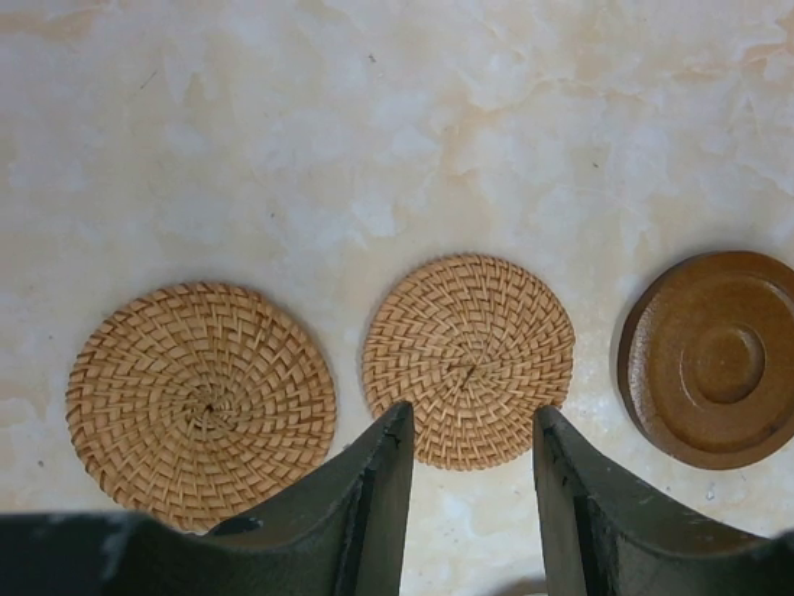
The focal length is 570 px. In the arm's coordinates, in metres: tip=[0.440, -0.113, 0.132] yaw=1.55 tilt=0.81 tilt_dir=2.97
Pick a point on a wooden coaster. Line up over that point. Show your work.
Wooden coaster: pixel (725, 343)
Spot straight below the gripper: (437, 374)
Error right in the picture ≈ 0.143 m
Error up in the picture ≈ 0.013 m
Picture right, in the arm's axes = (cos(yaw), sin(yaw)) = (cos(1.55), sin(1.55)) = (0.021, 1.000)
Picture up, in the arm's axes = (-sin(yaw), cos(yaw)) = (-1.000, 0.021)
Move = error right × picture right + error up × picture up = 0.143 × (0.021, 1.000) + 0.013 × (-1.000, 0.021) = (-0.010, 0.143) m
Goal = tip + move = (0.440, -0.113) + (-0.010, 0.143) = (0.430, 0.030) m
Distance to move = √((-0.010)² + 0.143²) = 0.143 m
Lined up before moving (within 0.02 m)? 0.143 ≥ 0.02, so no
